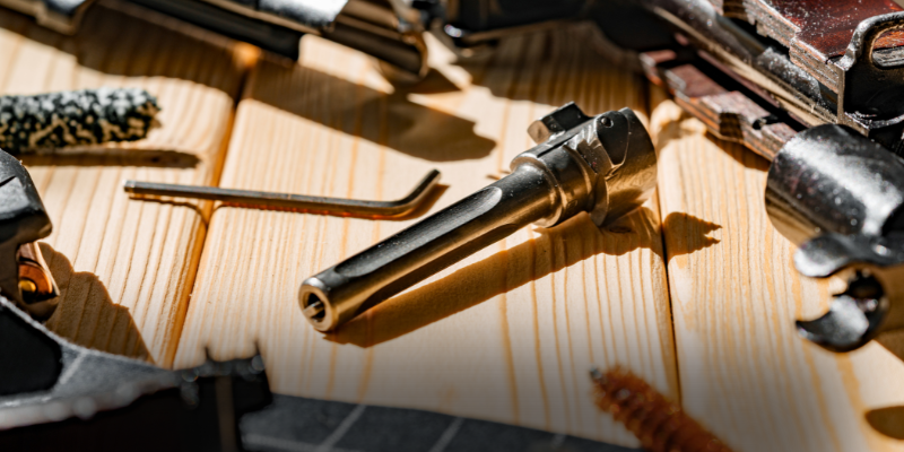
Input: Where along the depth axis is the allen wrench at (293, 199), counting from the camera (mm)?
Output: Around 295 mm.
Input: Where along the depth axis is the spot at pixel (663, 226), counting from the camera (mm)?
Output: Around 292 mm.
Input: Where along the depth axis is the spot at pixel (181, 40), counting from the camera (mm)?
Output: Around 370 mm.
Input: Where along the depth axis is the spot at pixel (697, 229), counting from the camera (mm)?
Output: Around 290 mm.
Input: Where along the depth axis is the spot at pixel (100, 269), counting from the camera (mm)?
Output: Around 284 mm.
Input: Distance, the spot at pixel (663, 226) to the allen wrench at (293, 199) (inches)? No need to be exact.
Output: Around 3 in.
